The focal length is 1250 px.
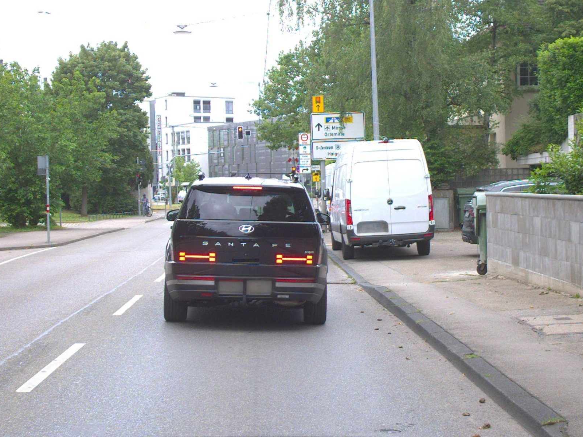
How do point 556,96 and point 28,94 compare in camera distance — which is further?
point 28,94

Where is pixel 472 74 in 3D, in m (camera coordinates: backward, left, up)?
(-42.50, -6.15, 4.86)

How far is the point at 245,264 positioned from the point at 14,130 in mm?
34393

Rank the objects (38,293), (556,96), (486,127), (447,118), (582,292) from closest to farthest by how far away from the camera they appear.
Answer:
(582,292) < (38,293) < (556,96) < (447,118) < (486,127)

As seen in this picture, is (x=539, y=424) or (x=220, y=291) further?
(x=220, y=291)

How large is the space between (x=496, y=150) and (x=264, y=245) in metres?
31.4

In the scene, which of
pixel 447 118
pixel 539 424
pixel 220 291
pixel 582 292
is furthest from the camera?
pixel 447 118

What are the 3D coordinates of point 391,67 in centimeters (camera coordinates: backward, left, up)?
(-4225, -338, 508)

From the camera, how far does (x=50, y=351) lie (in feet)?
38.8

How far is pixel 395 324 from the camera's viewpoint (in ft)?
48.7

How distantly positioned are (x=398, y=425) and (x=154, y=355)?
382cm

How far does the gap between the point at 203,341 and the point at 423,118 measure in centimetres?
3263

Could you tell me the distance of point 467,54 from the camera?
4420cm

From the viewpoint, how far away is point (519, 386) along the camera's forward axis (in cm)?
938

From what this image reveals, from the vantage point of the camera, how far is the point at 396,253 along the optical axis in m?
30.0

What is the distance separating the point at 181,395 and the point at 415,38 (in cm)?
3545

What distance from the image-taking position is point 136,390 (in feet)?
31.6

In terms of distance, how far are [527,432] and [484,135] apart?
4526 centimetres

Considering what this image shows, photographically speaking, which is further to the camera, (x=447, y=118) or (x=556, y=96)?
(x=447, y=118)

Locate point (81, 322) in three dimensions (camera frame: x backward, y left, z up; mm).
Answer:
(-14380, 2420, -1189)

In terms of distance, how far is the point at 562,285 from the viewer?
641 inches

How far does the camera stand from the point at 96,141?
193 feet

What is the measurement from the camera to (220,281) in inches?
526
